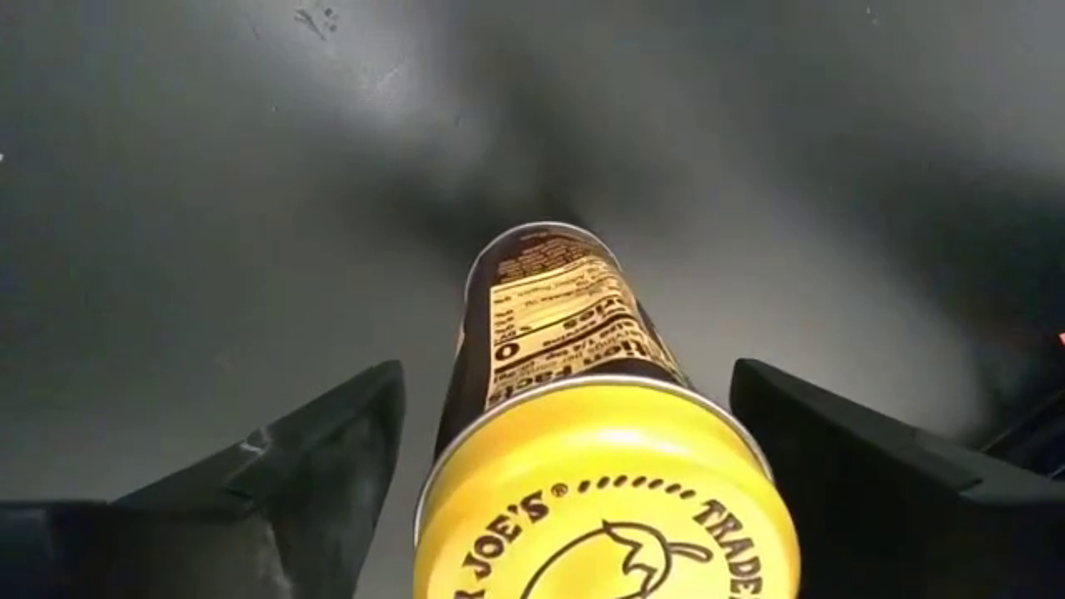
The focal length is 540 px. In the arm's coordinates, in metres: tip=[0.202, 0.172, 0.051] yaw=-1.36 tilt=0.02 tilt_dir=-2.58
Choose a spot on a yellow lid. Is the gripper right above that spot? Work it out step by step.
Yellow lid: at (608, 498)
Where the gripper would land: (563, 288)
Offset right in the image ≈ -0.002 m
Offset up in the image ≈ 0.016 m, ignoring height (the point only appears below the landing spot because of the viewpoint)
Image right, in the arm's axes = (cos(yaw), sin(yaw)) = (cos(-1.36), sin(-1.36)) = (0.209, -0.978)
Image up, in the arm's axes = (-sin(yaw), cos(yaw)) = (0.978, 0.209)
Move = offset right · image right + offset up · image up = -0.002 · (0.209, -0.978) + 0.016 · (0.978, 0.209) = (0.015, 0.005) m
Target = tip + move = (0.202, 0.172) + (0.015, 0.005) = (0.217, 0.177) m
Length of the move = √(0.015² + 0.005²) = 0.016 m
Lined up (within 0.02 m)? 0.016 < 0.02, so yes
